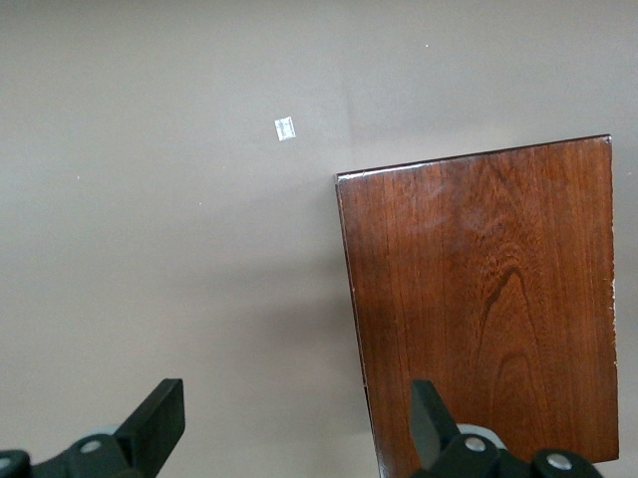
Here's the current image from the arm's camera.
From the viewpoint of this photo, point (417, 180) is 0.359 m away.
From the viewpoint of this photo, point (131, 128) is 0.554 m away.
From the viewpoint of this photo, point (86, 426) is 0.633 m away.
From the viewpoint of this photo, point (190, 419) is 0.630 m away.
